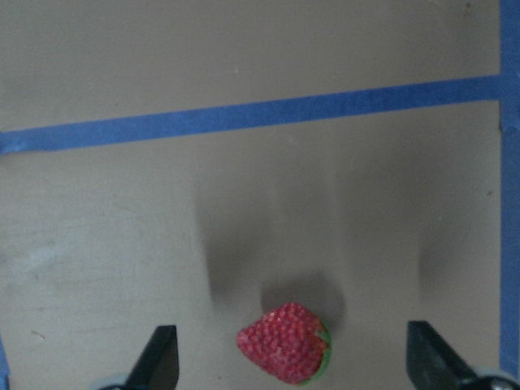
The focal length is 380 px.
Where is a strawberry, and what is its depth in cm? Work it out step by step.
Pixel: (284, 354)
Edge pixels: (259, 366), (322, 323)
Size in the image = √((322 − 259)² + (366 − 323)²) = 76 px
True size ≈ 3.1 cm
Distance = focal length × true size ÷ size in the image = 380 × 3.1 ÷ 76 = 15.5 cm
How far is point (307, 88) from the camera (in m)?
0.156
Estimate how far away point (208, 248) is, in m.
0.166
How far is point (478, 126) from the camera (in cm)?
16.3
